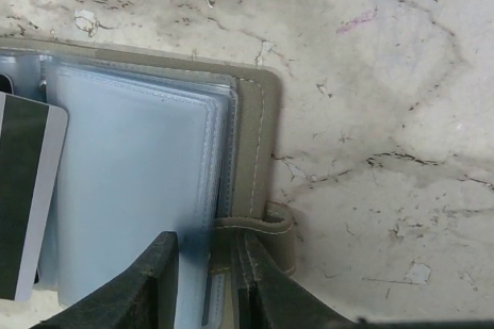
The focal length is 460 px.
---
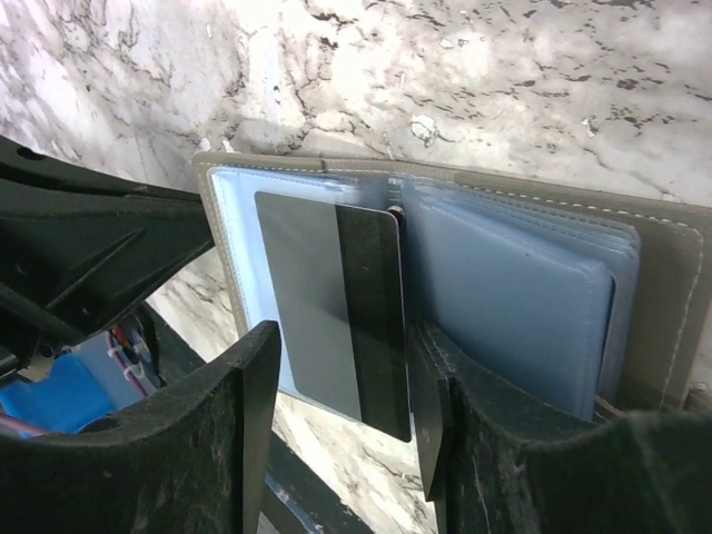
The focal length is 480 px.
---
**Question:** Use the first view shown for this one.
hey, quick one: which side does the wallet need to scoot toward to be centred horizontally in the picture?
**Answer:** Right

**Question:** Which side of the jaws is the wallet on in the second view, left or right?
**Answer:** Right

